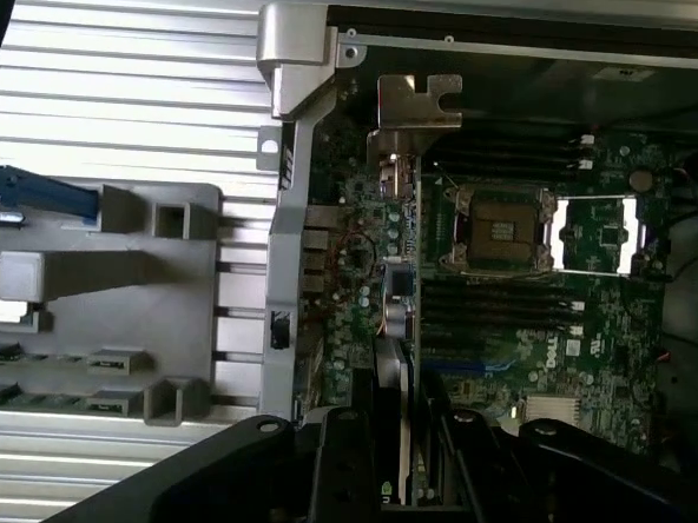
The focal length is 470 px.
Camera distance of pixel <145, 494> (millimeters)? 80 millimeters
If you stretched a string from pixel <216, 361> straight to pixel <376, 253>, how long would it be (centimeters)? 17.2 centimeters
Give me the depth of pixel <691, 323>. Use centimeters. 39.1 centimeters
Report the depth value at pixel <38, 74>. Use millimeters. 416 millimeters
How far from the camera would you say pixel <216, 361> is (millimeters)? 414 millimeters
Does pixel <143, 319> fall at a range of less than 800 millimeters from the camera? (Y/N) Y
